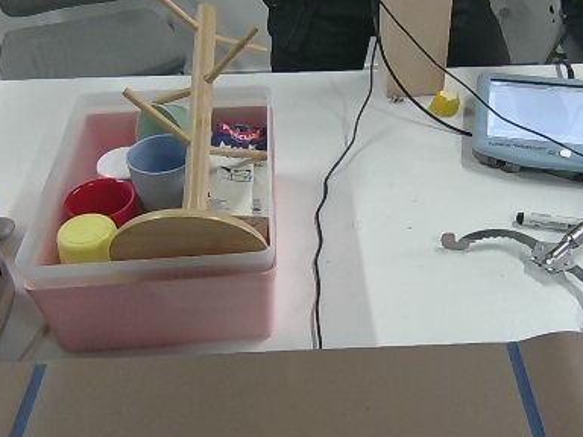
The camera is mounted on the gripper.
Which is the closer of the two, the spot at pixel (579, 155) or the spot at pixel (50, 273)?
the spot at pixel (50, 273)
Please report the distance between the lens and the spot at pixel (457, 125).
~105.2 cm
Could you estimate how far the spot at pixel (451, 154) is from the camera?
~99.7 cm
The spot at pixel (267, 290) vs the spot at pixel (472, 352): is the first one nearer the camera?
no
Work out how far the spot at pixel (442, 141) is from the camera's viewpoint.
~102.2 cm
